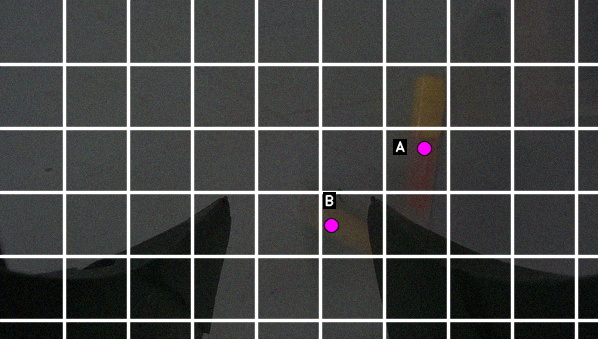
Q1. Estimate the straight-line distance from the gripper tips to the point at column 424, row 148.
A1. approximately 5.0 in

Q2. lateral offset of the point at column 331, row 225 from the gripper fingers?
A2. right by 1.0 in

